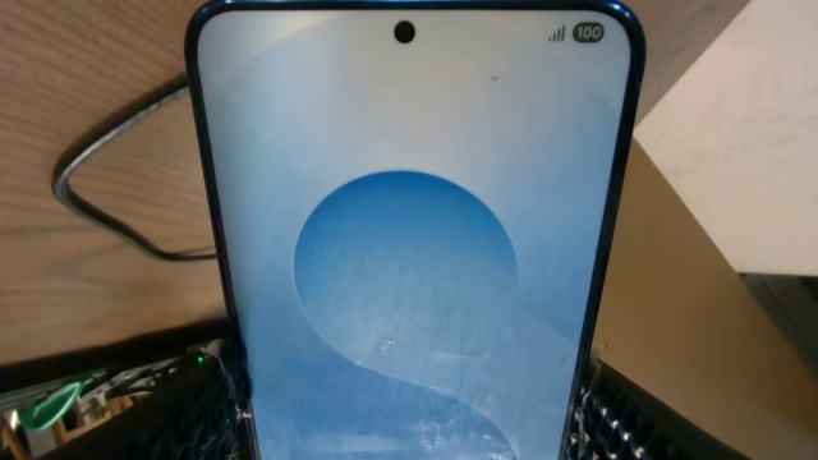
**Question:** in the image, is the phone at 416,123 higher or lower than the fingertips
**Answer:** Higher.

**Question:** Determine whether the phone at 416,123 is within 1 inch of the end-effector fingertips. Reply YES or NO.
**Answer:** NO.

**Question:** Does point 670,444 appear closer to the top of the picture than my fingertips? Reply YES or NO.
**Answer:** NO.

